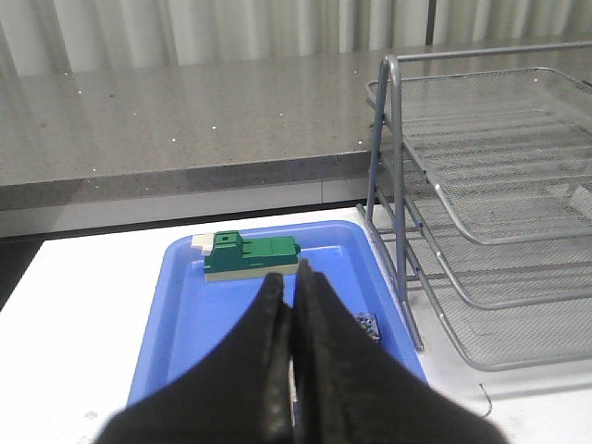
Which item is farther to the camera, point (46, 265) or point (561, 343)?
point (46, 265)

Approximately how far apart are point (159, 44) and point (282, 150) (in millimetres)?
622

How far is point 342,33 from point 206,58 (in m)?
0.34

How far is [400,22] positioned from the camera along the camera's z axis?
1149 millimetres

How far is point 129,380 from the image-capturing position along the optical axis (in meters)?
0.45

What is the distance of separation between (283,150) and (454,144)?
253 millimetres

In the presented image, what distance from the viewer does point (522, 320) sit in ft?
1.58

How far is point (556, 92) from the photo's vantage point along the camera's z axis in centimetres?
60.6

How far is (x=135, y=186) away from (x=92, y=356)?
0.819 feet

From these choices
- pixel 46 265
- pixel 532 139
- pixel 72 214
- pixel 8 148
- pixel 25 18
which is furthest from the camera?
pixel 25 18

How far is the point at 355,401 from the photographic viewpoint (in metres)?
0.06

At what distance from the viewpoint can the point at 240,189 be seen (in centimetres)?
67.0

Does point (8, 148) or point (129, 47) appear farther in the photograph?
point (129, 47)

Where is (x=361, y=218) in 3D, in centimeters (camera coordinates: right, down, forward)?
(9.5, 2.5, 66.9)

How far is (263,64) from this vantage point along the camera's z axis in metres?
1.11

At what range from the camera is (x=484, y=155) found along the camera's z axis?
1.600 feet

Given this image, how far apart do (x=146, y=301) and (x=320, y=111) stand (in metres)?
0.44

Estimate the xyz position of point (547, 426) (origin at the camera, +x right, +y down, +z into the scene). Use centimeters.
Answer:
(21.0, 18.9, 38.3)

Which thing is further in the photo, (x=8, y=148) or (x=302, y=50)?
(x=302, y=50)

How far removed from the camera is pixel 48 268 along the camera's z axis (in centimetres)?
60.8

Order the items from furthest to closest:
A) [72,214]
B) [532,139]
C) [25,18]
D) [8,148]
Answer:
[25,18] → [8,148] → [72,214] → [532,139]

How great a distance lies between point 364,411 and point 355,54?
1155 millimetres

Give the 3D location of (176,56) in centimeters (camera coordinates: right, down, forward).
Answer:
(-29.9, -35.9, 113.3)
